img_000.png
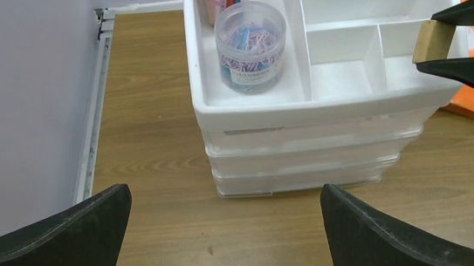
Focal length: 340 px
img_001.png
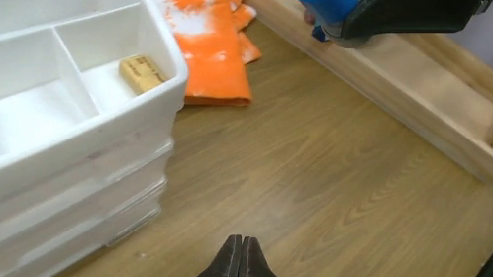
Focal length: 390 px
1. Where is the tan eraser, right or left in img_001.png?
left
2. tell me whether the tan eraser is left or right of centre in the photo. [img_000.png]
right
